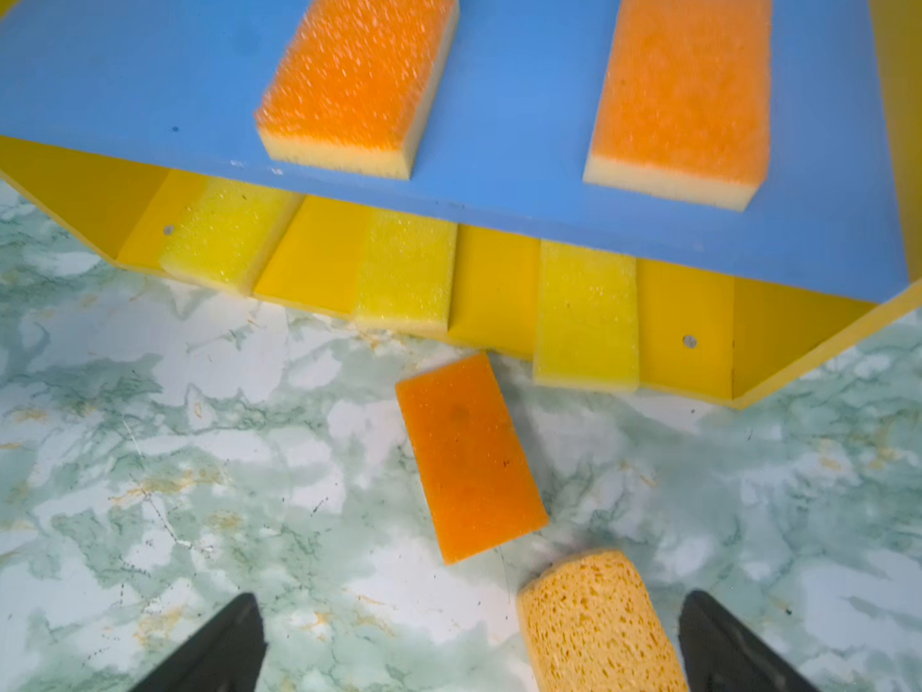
Estimate depth: the orange rectangular foam sponge at x=681, y=127. No need to be exact. Say it as you would aloud.
Answer: nineteen centimetres
Forward gap along the approach axis between gripper tips and the yellow sponge at x=587, y=344? No need to be exact. Say it as you would aloud.
Answer: twenty-one centimetres
what in-plane offset gets the end effector aligned with the orange rectangular foam sponge at x=681, y=127 in the wrist cam view
No need to be exact. Say it as you would aloud.
Answer: ten centimetres to the right, nine centimetres up
